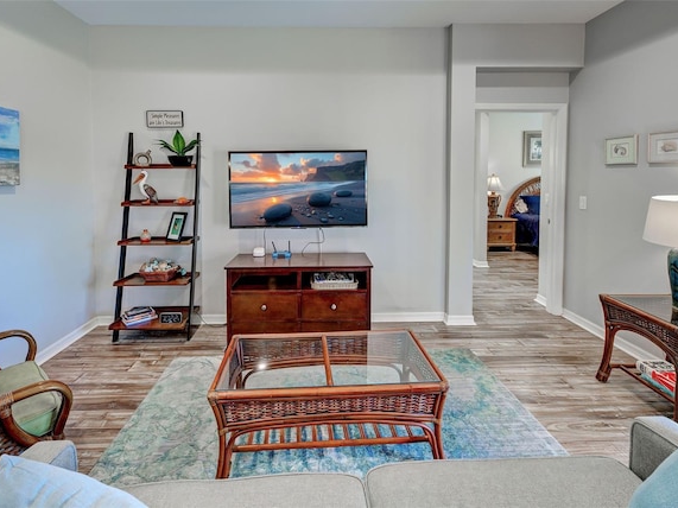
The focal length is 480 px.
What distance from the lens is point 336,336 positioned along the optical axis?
266 cm

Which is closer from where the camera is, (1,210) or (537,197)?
(1,210)

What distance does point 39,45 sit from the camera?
3.42 meters

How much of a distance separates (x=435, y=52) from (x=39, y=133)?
321 cm

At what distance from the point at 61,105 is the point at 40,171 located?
0.61 m

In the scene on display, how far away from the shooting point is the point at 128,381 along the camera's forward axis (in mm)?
3121

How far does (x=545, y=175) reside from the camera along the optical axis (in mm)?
4802

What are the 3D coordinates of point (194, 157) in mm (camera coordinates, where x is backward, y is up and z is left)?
(-4231, 845, 1265)

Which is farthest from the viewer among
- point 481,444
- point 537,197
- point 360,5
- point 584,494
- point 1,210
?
point 537,197

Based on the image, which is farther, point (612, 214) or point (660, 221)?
point (612, 214)

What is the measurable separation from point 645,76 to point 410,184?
192 cm

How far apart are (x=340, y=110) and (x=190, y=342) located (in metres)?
2.35

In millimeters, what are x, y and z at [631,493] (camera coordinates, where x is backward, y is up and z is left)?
(-1250, -628, -767)

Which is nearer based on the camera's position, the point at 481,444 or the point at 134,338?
the point at 481,444

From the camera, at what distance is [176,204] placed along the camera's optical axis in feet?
13.1

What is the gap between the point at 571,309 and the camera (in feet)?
14.6

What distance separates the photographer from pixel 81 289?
411 cm

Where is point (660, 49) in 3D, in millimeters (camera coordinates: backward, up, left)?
(-3214, 1384, -2175)

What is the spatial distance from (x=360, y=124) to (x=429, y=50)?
2.89 feet

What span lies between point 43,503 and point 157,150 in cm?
381

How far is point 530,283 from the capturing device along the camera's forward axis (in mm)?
6282

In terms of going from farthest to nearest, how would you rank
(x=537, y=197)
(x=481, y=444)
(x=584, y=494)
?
(x=537, y=197)
(x=481, y=444)
(x=584, y=494)

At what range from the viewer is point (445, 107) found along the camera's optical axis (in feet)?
14.1
